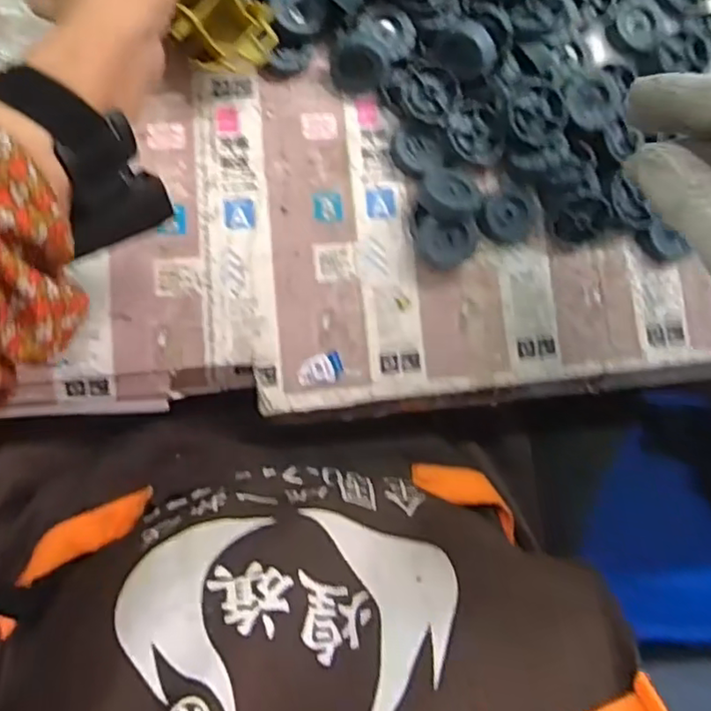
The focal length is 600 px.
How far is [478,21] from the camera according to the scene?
358mm

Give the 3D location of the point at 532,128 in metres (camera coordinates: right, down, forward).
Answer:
(0.113, -0.151, 0.391)

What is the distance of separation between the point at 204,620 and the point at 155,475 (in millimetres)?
171

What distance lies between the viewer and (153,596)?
28.0cm

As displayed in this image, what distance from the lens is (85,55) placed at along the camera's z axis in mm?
225

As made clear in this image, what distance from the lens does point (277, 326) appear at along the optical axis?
0.39 metres

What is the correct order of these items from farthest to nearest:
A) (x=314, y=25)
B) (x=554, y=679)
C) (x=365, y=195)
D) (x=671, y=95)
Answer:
1. (x=365, y=195)
2. (x=314, y=25)
3. (x=671, y=95)
4. (x=554, y=679)

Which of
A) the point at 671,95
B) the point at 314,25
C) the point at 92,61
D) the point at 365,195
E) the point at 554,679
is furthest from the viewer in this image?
the point at 365,195

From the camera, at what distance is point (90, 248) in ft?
0.91

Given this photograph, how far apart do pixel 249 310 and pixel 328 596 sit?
6.42 inches

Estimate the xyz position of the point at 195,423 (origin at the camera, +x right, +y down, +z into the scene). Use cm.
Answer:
(-11.4, 4.3, 42.1)

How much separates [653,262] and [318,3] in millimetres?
295

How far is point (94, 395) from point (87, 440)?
0.183 feet

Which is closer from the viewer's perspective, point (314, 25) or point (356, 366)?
point (314, 25)

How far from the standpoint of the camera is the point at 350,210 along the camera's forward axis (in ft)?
1.29

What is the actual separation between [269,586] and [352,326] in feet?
0.55

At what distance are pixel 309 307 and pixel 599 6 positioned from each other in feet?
0.98

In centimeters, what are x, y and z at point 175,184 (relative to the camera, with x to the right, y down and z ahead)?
(-11.8, -11.0, 36.2)

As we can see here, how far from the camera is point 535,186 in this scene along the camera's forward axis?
0.42 metres

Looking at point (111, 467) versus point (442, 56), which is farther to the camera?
point (111, 467)

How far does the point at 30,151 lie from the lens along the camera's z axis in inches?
8.37

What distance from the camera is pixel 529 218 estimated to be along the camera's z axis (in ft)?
1.38

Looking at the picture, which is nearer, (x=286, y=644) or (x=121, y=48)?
(x=121, y=48)
